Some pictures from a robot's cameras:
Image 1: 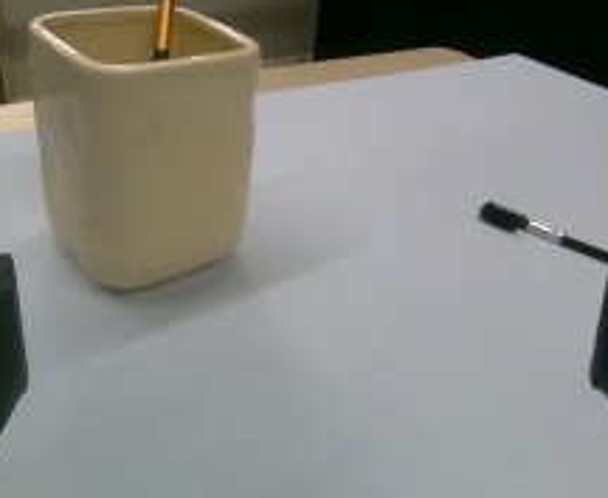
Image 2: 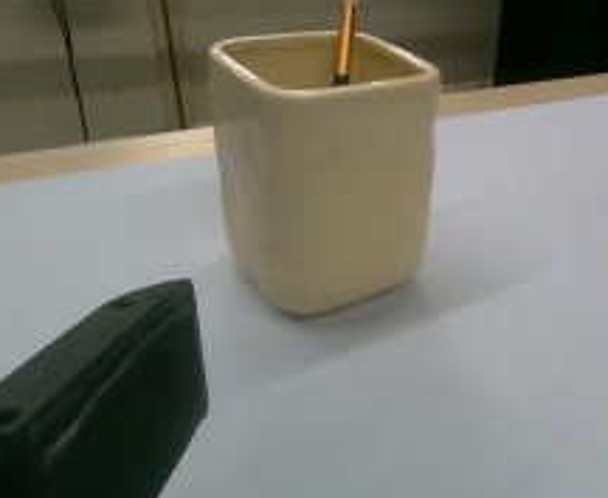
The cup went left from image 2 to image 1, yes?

yes

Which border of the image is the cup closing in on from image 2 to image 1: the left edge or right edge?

left edge

